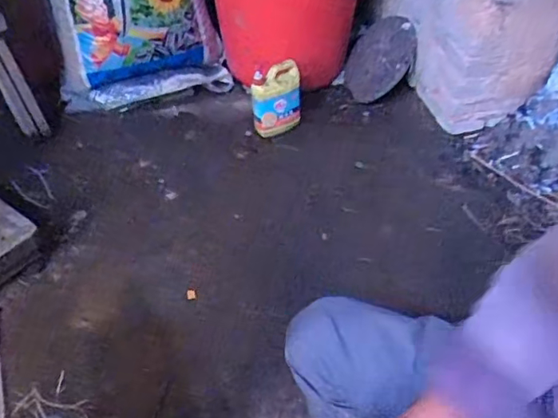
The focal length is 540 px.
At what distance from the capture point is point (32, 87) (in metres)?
1.62

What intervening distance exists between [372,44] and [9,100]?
3.633 feet

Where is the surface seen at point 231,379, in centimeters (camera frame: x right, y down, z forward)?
(-10.0, 35.5, 111.8)

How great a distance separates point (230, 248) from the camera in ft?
4.48

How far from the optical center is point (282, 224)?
1.41 m

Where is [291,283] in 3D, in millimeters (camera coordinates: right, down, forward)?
(31, 182, 1308)

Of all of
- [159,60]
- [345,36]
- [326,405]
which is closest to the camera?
[326,405]

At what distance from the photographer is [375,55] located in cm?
165.5

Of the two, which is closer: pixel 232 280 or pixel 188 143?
pixel 232 280

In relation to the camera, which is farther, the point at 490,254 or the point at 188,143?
the point at 188,143

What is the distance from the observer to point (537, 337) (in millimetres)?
477

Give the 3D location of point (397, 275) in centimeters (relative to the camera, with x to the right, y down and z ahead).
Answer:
(29.1, 16.4, 132.2)

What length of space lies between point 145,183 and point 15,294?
525 millimetres

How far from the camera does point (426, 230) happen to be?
54.38 inches

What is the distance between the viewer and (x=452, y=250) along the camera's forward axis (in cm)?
132.5

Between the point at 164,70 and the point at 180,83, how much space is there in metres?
0.06

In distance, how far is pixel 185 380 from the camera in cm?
108.7

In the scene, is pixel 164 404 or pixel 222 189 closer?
pixel 164 404

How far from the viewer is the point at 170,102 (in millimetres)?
1756

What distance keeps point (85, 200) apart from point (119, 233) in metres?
0.14

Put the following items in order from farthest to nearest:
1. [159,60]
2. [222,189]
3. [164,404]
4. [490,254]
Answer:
1. [159,60]
2. [222,189]
3. [490,254]
4. [164,404]

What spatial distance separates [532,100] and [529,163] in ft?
0.61

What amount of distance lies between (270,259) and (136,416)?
47.7cm
